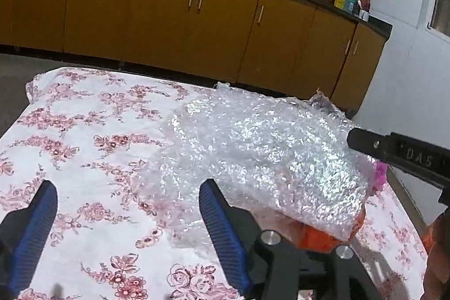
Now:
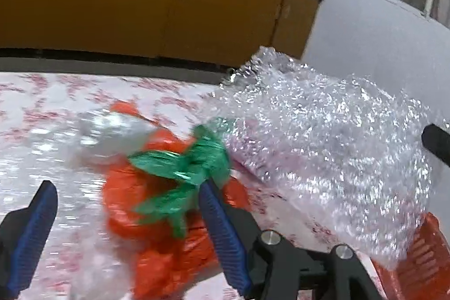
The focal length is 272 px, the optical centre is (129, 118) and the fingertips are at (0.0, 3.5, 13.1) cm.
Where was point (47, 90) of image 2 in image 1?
[188, 97]
